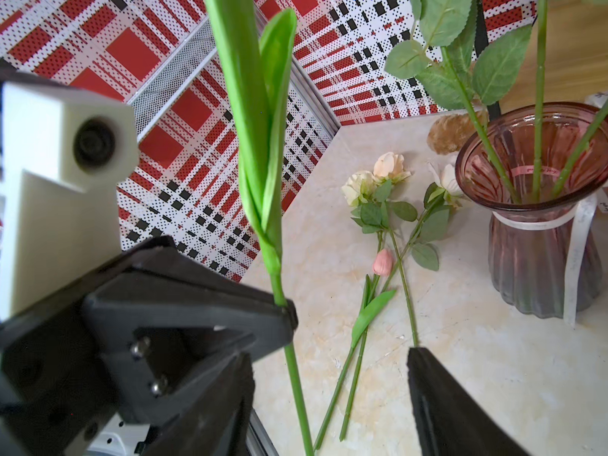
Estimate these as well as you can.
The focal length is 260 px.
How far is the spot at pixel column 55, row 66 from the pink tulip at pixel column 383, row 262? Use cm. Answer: 69.8 centimeters
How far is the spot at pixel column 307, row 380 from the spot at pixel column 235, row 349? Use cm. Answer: 37.7 centimeters
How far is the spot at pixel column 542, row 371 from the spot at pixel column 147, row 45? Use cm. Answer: 86.4 centimeters
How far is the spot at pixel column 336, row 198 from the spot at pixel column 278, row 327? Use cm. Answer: 57.2 centimeters
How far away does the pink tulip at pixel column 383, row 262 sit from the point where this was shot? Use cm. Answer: 43.4 centimeters
